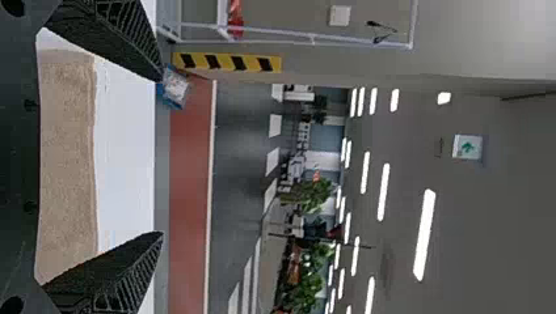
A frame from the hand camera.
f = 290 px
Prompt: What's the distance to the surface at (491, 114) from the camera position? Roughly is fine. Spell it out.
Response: two hundred sixty-three centimetres

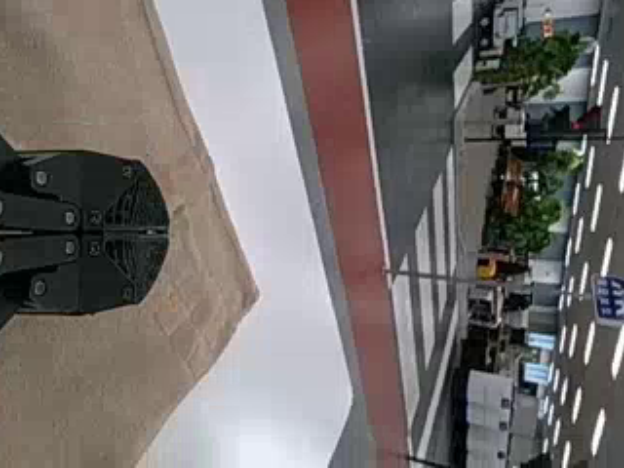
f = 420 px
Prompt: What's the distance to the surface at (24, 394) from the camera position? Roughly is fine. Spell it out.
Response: twenty-five centimetres

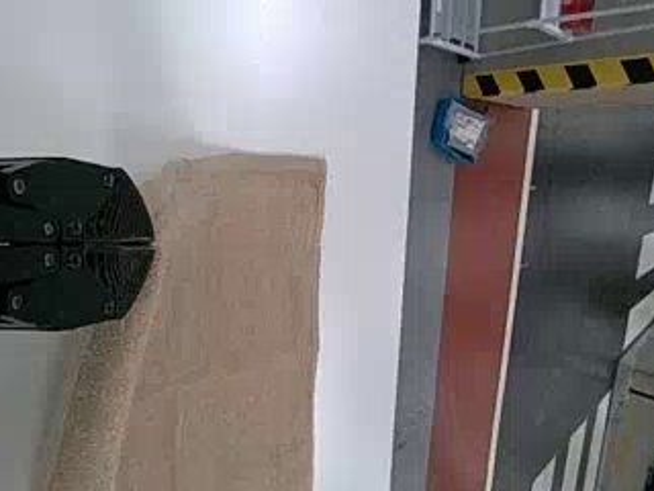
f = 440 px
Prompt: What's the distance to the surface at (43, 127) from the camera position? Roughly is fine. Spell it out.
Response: twenty-eight centimetres

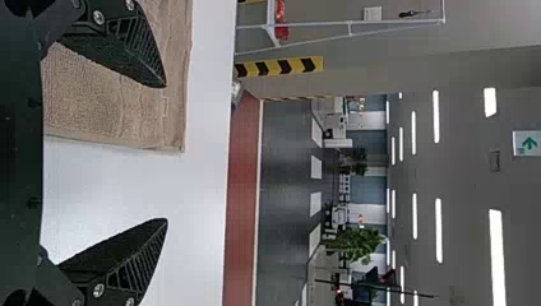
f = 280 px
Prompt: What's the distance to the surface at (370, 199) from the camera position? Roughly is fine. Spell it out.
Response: one thousand two hundred sixty-eight centimetres

